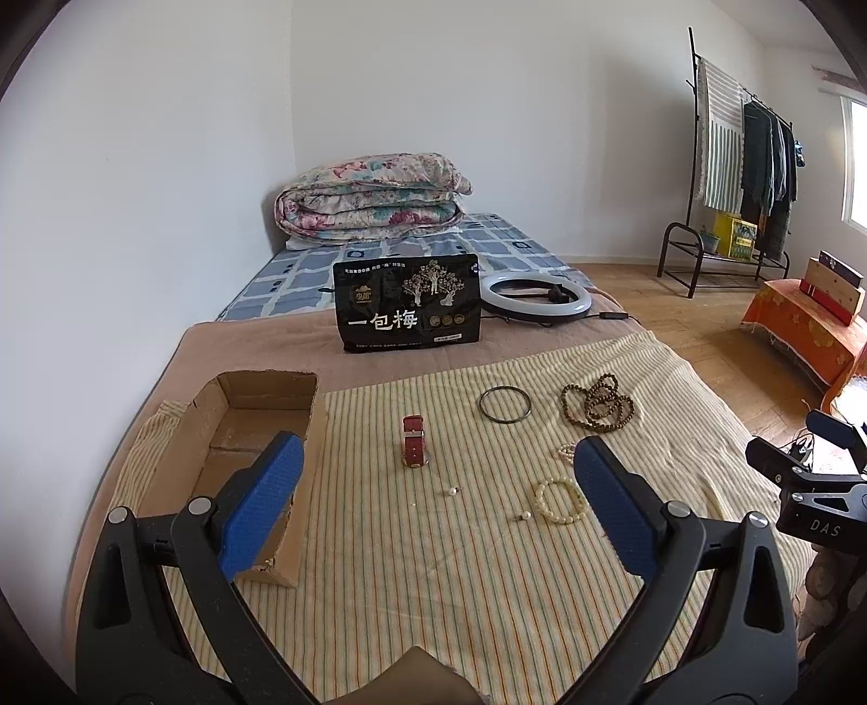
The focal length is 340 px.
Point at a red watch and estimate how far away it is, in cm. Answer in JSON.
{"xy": [415, 448], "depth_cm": 32.4}
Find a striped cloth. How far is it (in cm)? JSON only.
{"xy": [434, 570], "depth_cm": 24.8}
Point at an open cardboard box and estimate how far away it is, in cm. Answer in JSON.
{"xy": [255, 429], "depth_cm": 38.4}
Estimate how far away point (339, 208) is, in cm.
113.1
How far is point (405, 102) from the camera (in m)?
1.329
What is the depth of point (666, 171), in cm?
157.8
